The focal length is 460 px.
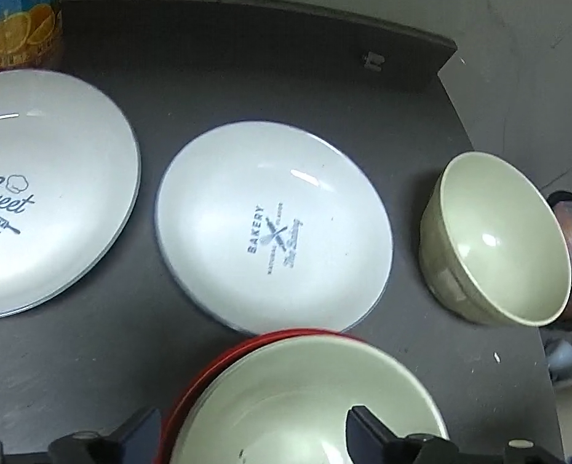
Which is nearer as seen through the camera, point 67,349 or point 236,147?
point 67,349

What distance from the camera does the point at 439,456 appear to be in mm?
85

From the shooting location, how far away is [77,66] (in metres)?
0.370

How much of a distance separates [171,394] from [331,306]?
12.6cm

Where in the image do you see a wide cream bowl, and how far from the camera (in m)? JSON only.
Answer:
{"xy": [296, 437], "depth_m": 0.262}

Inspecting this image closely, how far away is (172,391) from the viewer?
0.903 feet

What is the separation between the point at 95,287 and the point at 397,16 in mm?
417

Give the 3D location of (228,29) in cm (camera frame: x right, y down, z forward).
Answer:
(-5.3, -20.4, 42.7)

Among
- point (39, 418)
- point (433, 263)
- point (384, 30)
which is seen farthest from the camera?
point (384, 30)

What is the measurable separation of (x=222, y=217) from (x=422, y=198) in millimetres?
201

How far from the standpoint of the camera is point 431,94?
0.514m

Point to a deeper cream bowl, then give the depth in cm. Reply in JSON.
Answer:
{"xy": [497, 245], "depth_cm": 40.7}

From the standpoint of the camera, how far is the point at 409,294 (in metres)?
0.372

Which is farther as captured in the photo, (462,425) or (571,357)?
(571,357)

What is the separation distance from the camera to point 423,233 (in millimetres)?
358

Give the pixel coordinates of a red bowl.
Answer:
(192, 394)

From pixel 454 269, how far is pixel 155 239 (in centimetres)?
21.3

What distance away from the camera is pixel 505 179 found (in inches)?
15.06

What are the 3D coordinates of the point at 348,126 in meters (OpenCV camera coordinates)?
(0.061, -0.103, 0.437)

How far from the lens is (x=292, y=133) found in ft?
1.189
